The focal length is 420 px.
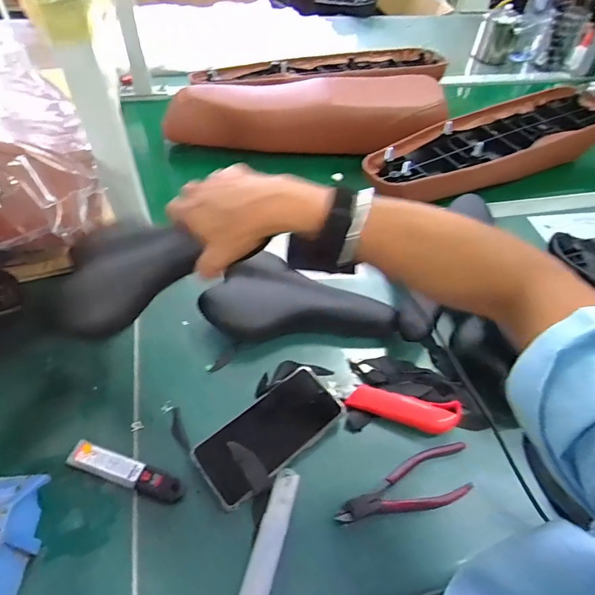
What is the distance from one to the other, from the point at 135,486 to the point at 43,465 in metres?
0.10

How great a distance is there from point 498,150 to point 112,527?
0.96 metres

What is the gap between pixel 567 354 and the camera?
251 mm

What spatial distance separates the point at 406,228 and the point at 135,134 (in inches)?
38.17

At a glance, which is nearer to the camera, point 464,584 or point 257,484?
point 464,584

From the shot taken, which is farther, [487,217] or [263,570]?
[487,217]

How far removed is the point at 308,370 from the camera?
1.678 feet

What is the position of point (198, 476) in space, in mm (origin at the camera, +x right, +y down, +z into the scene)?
(-105, 190, 442)

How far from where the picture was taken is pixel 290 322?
23.06 inches

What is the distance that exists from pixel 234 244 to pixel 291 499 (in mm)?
271

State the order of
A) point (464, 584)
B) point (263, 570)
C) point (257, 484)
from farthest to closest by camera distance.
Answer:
point (257, 484) > point (263, 570) > point (464, 584)

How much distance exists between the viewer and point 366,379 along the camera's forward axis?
0.53 meters

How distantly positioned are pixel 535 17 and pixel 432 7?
81.5 centimetres

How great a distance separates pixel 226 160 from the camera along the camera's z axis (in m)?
0.92

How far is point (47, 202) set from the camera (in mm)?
464

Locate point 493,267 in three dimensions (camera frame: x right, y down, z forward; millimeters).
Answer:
(143, -22, 306)

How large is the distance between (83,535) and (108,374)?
179 millimetres

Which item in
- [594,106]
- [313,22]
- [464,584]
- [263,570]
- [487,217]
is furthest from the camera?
[313,22]

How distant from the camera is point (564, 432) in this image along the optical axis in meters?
0.24

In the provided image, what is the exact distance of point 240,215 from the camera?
0.33 m

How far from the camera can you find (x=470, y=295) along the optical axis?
13.36 inches

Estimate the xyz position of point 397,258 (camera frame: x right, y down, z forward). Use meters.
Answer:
(0.088, -0.034, 0.368)
